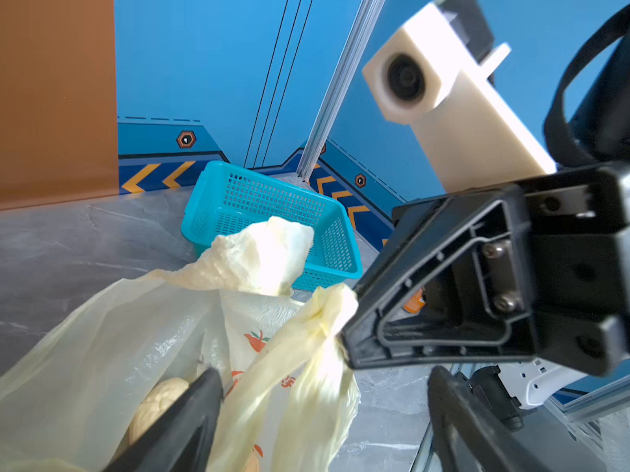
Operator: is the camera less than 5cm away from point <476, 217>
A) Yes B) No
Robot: B
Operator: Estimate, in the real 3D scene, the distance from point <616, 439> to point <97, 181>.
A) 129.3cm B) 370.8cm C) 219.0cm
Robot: A
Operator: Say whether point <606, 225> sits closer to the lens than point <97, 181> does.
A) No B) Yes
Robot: B
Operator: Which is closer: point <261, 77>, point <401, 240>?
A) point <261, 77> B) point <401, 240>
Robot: B
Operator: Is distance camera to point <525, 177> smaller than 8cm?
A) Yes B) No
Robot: B
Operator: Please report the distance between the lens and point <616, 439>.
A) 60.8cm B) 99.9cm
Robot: A
